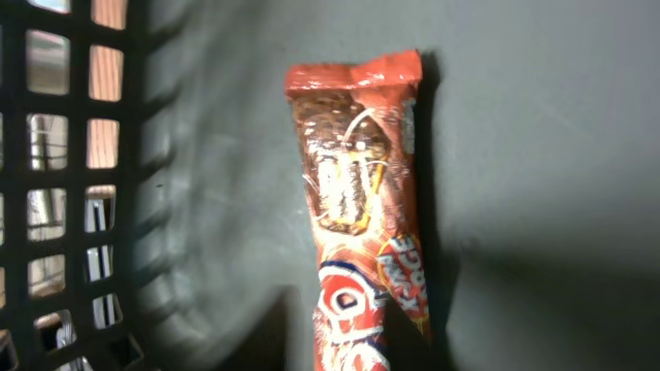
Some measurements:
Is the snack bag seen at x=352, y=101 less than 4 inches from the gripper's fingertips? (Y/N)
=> Y
